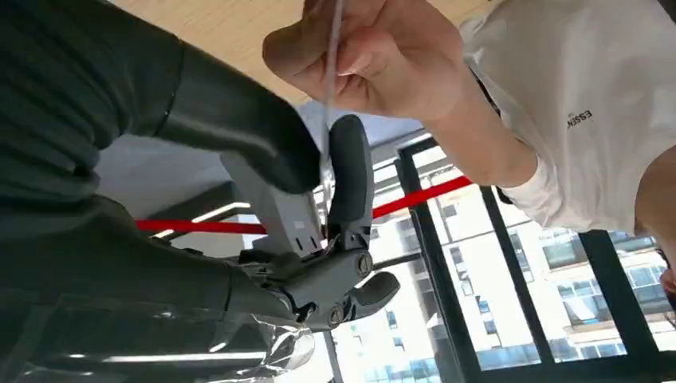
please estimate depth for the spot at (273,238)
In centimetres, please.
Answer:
107.6 centimetres
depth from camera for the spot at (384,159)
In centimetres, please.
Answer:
271.1 centimetres
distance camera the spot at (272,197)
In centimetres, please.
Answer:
107.1 centimetres
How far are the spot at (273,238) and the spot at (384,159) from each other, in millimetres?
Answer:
1777 millimetres
